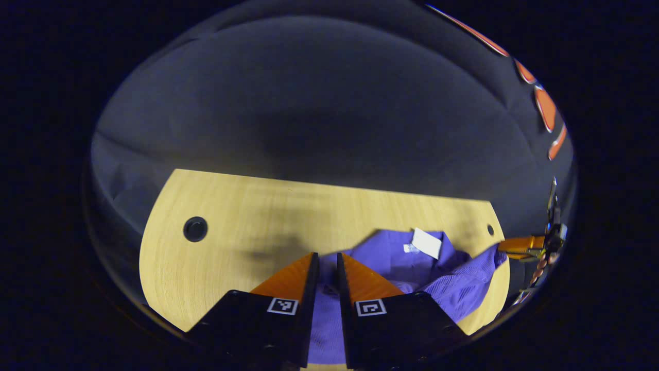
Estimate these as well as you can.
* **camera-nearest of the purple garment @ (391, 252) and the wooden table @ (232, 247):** The wooden table.
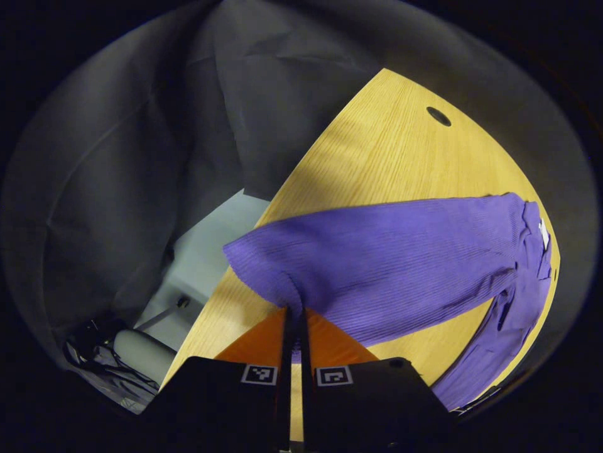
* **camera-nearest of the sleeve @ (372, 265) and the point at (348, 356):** The point at (348, 356).
